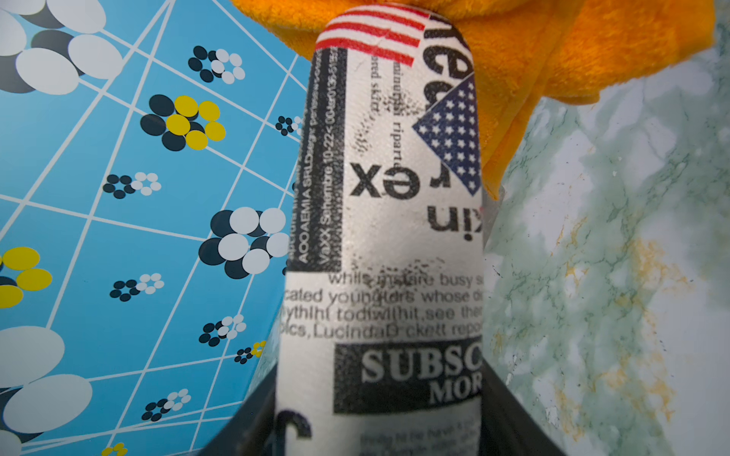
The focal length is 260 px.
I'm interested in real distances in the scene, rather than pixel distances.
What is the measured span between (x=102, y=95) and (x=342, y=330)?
571mm

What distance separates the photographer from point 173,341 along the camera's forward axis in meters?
0.515

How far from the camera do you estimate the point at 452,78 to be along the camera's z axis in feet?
0.257

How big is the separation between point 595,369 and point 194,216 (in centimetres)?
61.4

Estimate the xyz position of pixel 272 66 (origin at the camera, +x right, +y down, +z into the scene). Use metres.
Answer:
(-0.219, -0.289, 0.530)

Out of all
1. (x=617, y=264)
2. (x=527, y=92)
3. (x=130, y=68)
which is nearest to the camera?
(x=527, y=92)

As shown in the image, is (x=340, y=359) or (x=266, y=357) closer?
(x=340, y=359)

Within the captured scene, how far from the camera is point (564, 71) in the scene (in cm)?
8.9

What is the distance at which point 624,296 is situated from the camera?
0.633 feet

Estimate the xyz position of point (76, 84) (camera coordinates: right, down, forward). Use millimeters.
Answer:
(-447, -180, 378)

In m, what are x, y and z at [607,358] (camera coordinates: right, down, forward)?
(0.170, 0.100, 0.189)

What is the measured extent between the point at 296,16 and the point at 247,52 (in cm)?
51.6

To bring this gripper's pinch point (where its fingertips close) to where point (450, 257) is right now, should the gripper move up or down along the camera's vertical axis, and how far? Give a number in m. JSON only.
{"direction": "up", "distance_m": 0.040}

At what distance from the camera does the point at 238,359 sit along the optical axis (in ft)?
1.993

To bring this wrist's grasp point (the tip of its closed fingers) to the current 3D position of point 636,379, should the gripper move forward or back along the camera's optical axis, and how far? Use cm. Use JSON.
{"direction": "forward", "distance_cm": 8.1}

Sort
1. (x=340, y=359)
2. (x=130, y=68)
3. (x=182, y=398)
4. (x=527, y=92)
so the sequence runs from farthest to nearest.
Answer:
(x=182, y=398)
(x=130, y=68)
(x=527, y=92)
(x=340, y=359)

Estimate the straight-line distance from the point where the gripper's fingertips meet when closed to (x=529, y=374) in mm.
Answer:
196

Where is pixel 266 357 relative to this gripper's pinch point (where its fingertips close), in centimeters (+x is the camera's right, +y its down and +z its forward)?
(-25.0, 25.1, 47.9)

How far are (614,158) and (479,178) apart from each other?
0.762 ft

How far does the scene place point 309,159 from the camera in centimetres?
7.1

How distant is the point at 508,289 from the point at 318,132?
247 millimetres

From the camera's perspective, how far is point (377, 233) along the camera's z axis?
6.6cm

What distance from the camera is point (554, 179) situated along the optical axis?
25.2cm

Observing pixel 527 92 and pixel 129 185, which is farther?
pixel 129 185

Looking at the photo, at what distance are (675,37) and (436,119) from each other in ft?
0.256

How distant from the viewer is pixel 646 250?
0.627 feet

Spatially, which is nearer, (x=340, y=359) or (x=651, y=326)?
(x=340, y=359)
